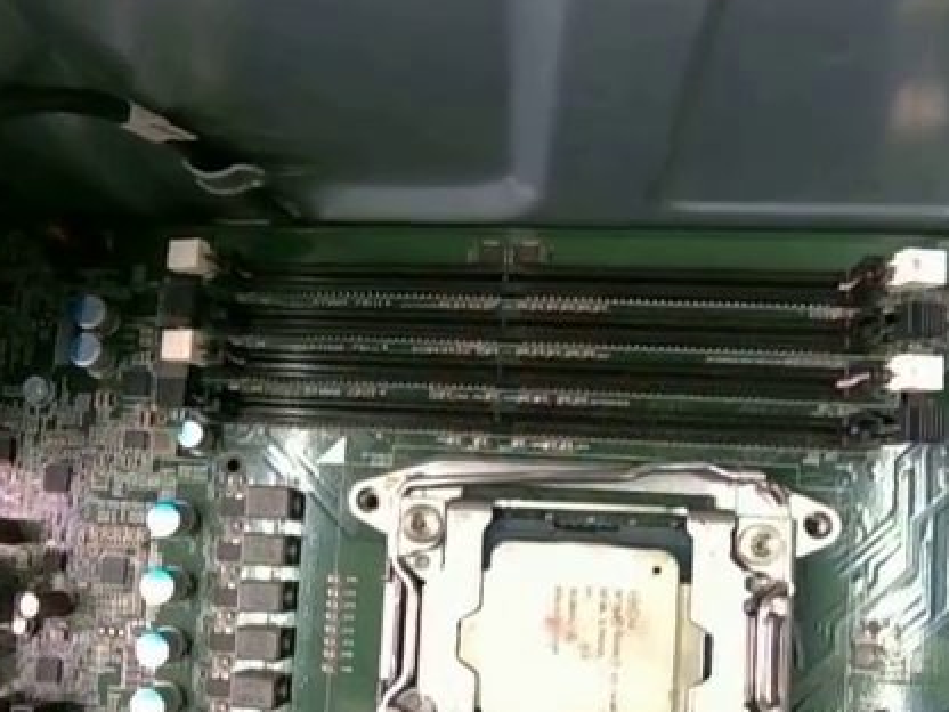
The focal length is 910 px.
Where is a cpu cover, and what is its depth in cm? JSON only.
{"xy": [763, 633], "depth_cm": 18.1}
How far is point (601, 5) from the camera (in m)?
0.12
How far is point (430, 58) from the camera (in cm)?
14.6
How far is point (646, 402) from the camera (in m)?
0.19
